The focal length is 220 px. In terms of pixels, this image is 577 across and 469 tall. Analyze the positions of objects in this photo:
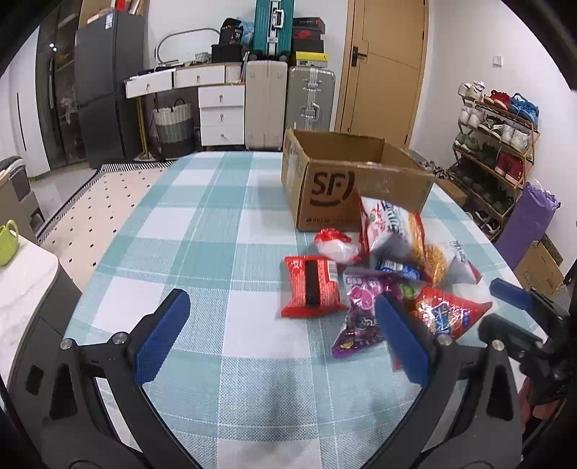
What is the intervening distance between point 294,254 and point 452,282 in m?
0.257

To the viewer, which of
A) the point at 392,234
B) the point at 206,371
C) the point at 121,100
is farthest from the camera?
the point at 121,100

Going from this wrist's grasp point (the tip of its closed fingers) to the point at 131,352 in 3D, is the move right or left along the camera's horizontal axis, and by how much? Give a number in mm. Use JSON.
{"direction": "left", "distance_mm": 52}

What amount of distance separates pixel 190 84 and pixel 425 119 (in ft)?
10.344

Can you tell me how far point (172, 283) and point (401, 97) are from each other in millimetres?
3480

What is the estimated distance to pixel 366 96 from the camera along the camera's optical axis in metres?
2.469

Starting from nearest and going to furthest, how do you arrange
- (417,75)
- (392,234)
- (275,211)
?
(392,234), (275,211), (417,75)

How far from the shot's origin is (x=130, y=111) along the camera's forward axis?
1.789m

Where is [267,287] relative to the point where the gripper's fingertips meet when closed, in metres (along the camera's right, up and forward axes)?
(-0.019, -0.043, 0.145)

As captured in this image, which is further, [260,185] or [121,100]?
[121,100]

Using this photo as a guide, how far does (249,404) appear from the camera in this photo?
15.8 cm

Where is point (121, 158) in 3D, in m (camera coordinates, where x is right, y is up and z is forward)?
(-1.797, 0.763, 1.918)

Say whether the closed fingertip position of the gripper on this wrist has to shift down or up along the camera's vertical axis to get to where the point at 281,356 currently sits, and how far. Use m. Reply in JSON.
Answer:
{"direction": "down", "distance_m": 0.101}

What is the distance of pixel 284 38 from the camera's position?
1459mm

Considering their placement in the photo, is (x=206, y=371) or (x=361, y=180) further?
(x=361, y=180)

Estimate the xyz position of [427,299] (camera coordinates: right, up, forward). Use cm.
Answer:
(15.9, -8.0, 19.5)

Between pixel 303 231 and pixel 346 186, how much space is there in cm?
10.5

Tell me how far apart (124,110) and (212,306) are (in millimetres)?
2538

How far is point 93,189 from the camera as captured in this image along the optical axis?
153.6cm

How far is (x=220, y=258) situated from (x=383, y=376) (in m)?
0.262

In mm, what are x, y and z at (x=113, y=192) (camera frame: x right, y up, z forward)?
(-1461, 294, 1499)

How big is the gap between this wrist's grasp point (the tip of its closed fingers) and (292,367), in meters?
0.126

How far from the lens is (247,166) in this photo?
0.562m

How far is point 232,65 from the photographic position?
61.40 inches

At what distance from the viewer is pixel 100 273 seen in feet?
0.820

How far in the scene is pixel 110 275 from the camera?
0.827 ft

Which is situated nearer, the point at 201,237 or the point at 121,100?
the point at 201,237
